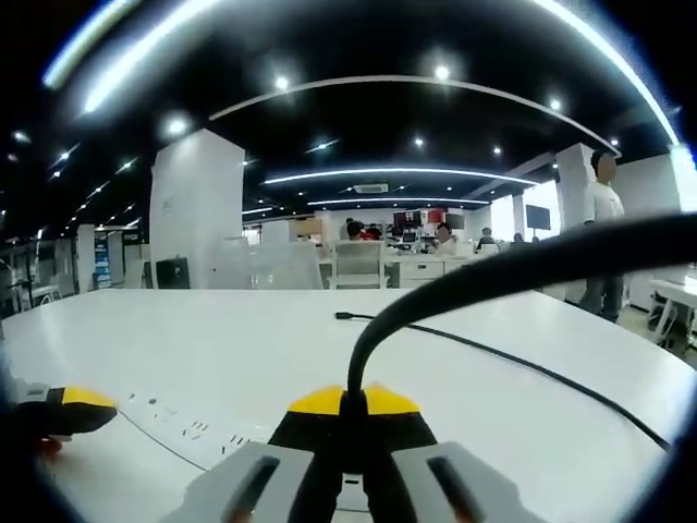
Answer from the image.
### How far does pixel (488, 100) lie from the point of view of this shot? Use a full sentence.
From the viewpoint of this photo, pixel (488, 100) is 2.01 metres away.

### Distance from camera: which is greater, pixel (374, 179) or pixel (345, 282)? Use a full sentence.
Comparing pixel (374, 179) with pixel (345, 282), the object at greater depth is pixel (374, 179).

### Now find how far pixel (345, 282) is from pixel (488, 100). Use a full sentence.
As the crow flies, pixel (488, 100) to pixel (345, 282) is 3.10 metres.

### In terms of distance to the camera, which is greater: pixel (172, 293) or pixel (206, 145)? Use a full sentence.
Between pixel (172, 293) and pixel (206, 145), the more distant from the lens is pixel (206, 145).

